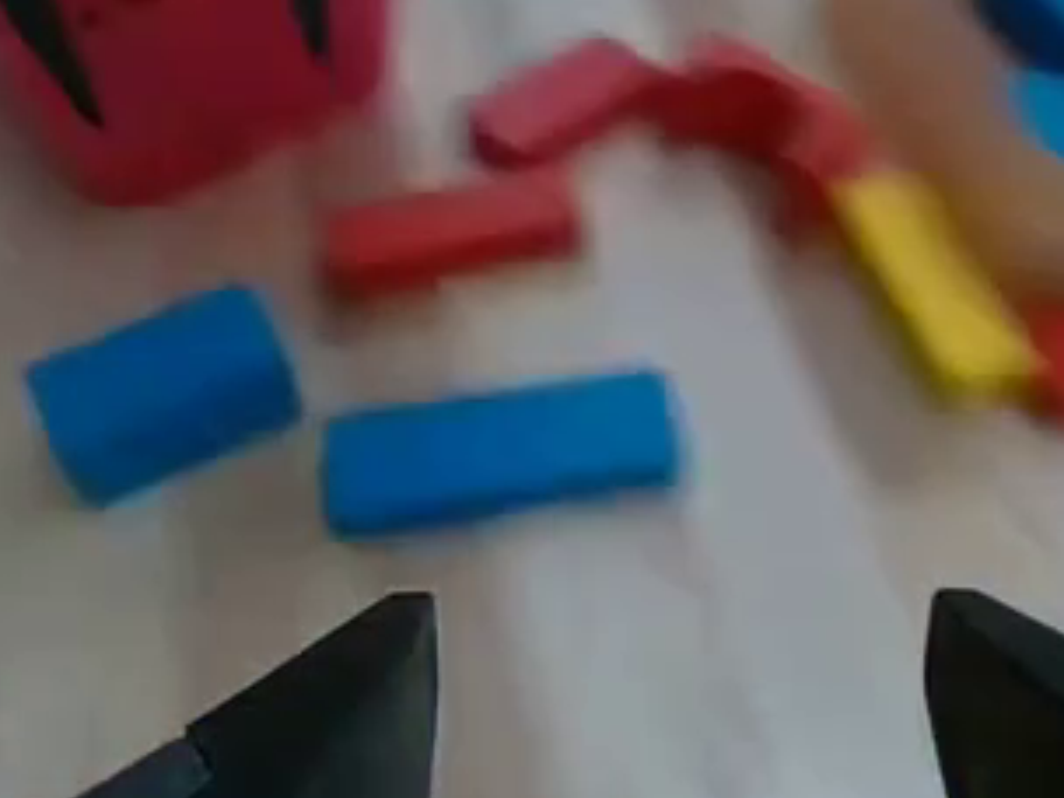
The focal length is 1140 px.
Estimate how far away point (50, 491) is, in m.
0.30
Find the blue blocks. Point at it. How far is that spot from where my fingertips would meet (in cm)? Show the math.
Where the fingertips would meet: at (676, 645), depth ≈ 10.9 cm
Blue blocks: at (502, 446), depth ≈ 28.7 cm
Forward = object depth − fingertip depth = 28.7 − 10.9 = 17.8 cm
Right of the fingertips ≈ -2.7 cm
Down from the fingertips ≈ -2.0 cm
Total distance = √(forward² + right² + down²) = √(17.8² + (-2.7)² + (-2.0)²) = 18.1 cm
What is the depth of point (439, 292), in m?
0.33
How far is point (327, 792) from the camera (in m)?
0.07
